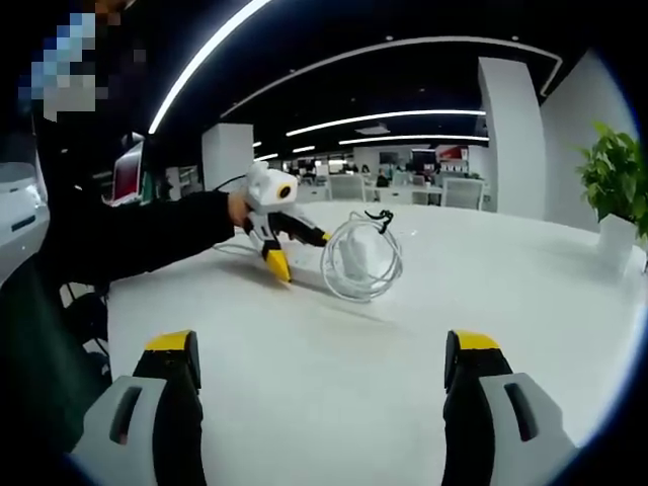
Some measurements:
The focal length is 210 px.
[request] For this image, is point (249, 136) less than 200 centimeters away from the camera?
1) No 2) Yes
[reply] 1) No
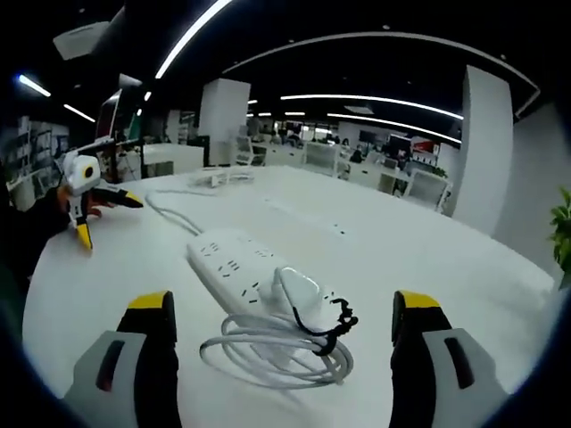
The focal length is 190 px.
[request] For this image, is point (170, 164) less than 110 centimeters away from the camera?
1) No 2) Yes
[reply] 1) No
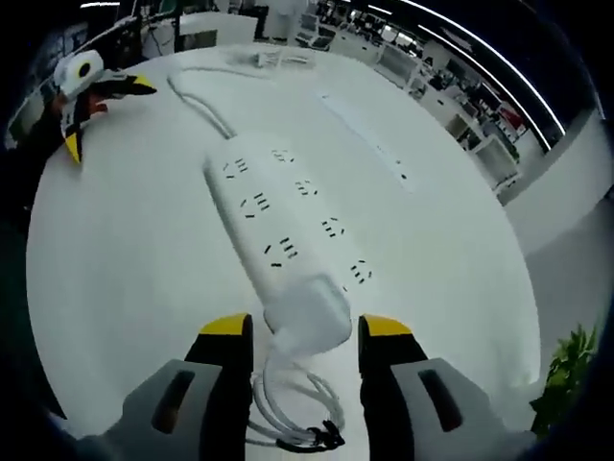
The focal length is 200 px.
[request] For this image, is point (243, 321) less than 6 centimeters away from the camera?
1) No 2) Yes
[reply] 1) No
